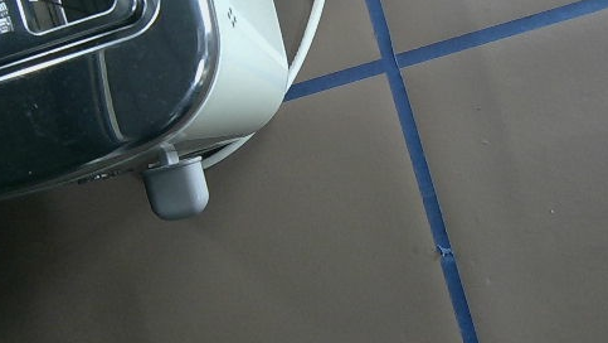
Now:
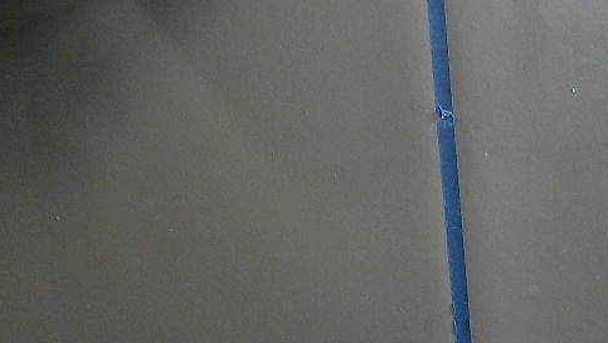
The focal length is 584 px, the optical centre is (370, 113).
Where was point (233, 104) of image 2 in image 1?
[263, 275]
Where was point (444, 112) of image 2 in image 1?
[444, 250]
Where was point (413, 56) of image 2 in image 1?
[408, 207]
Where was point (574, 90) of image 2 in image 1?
[553, 211]
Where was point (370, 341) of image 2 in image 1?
out of view
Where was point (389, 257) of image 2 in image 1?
out of view
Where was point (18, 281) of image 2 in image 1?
out of view
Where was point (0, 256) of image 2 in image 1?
out of view
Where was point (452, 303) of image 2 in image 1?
out of view
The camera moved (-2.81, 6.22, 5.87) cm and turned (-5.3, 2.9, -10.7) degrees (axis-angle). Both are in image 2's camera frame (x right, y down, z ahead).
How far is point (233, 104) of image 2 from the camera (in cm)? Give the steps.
Same point in image 1: (263, 275)
Lens distortion: small
Without the rotation = (263, 275) rotated by (5.3, -2.9, 10.7) degrees = (212, 195)
Shift in y = 195 - 104 = 91 px
Pixels from centre = 195 - 113 = 82 px
Depth = (focal length × move down - pixels from centre × move ahead) / shift = (584 × 6.22 - 82 × 5.87) / 91 = (3632.48 - 481.34) / 91 = 3151.14 / 91 = 34.6 cm
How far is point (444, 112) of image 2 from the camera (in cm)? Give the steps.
Same point in image 1: (444, 250)
Lens distortion: small
Without the rotation = (444, 250) rotated by (5.3, -2.9, 10.7) degrees = (392, 202)
Shift in y = 202 - 112 = 90 px
Pixels from centre = 202 - 113 = 89 px
Depth = (focal length × move down - pixels from centre × move ahead) / shift = (584 × 6.22 - 89 × 5.87) / 90 = (3632.48 - 522.43) / 90 = 3110.05 / 90 = 34.6 cm
